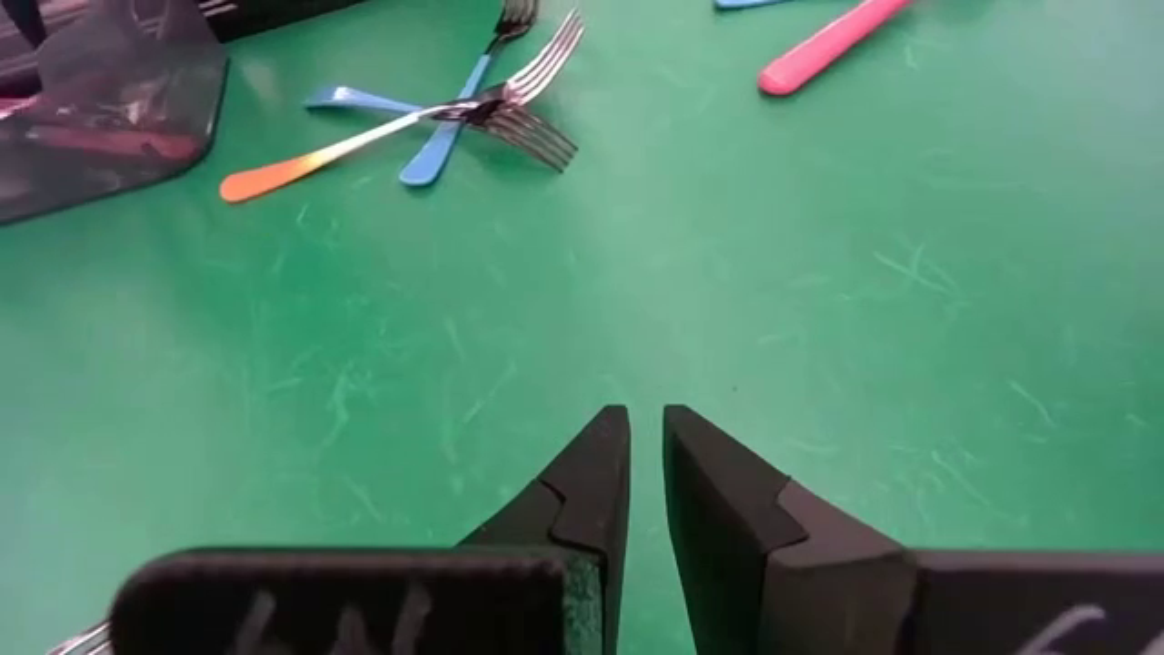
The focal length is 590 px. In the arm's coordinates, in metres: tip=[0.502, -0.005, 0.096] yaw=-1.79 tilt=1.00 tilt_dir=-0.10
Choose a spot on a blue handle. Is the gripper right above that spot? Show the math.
Blue handle: at (422, 171)
Going straight down, the gripper lands at: (679, 560)
Error right in the image ~ -0.108 m
Error up in the image ~ 0.183 m
Image right, in the arm's axes = (cos(yaw), sin(yaw)) = (cos(-1.79), sin(-1.79)) = (-0.217, -0.976)
Image up, in the arm's axes = (-sin(yaw), cos(yaw)) = (0.976, -0.217)
Move = error right * image right + error up * image up = -0.108 * (-0.217, -0.976) + 0.183 * (0.976, -0.217) = (0.202, 0.066) m
Target = tip + move = (0.502, -0.005) + (0.202, 0.066) = (0.704, 0.061) m
Length of the move = sqrt(0.202**2 + 0.066**2) = 0.213 m
Lined up (within 0.02 m)? 0.213 >= 0.02, so no
